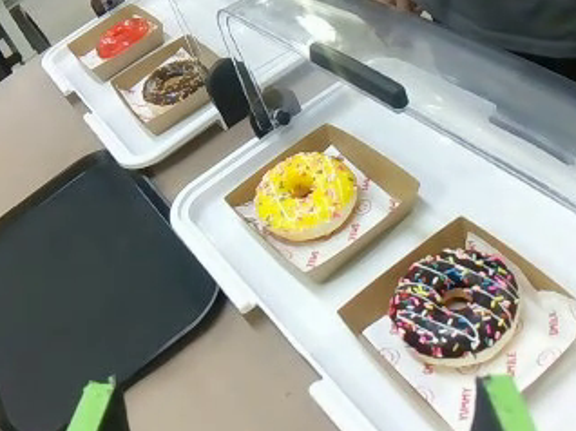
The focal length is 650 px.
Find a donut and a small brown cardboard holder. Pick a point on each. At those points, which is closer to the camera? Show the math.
Donut: pixel (457, 299), depth ≈ 44.2 cm
Small brown cardboard holder: pixel (384, 203), depth ≈ 57.4 cm
Comparison: 44.2 < 57.4
Answer: donut
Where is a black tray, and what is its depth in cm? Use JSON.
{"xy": [78, 287], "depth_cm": 65.6}
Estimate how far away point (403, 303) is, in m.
0.457
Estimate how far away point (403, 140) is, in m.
0.630
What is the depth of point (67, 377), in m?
0.574
